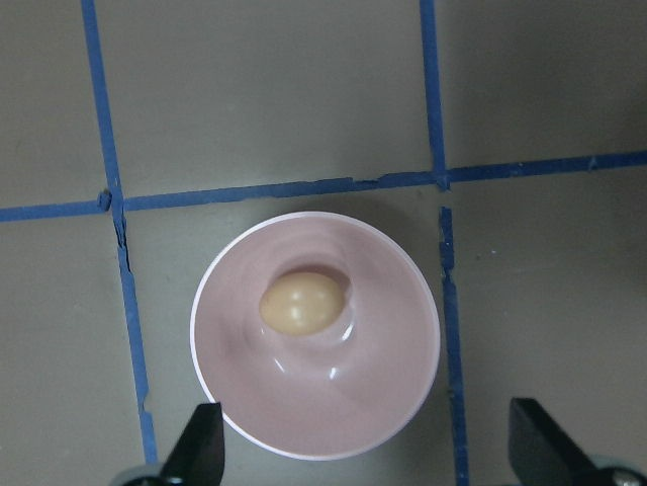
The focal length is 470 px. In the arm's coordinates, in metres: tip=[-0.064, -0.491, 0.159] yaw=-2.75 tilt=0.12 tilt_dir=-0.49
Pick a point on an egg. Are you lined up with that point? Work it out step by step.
Egg: pixel (300, 304)
Where the gripper would land: (365, 319)
Offset right in the image ≈ -0.042 m
Offset up in the image ≈ 0.015 m
Image right, in the arm's axes = (cos(yaw), sin(yaw)) = (cos(-2.75), sin(-2.75)) = (-0.924, -0.382)
Image up, in the arm's axes = (-sin(yaw), cos(yaw)) = (0.382, -0.924)
Move = offset right · image right + offset up · image up = -0.042 · (-0.924, -0.382) + 0.015 · (0.382, -0.924) = (0.045, 0.002) m
Goal = tip + move = (-0.064, -0.491) + (0.045, 0.002) = (-0.019, -0.489) m
Distance to move = √(0.045² + 0.002²) = 0.045 m
Lined up (within 0.02 m)? 0.045 ≥ 0.02, so no
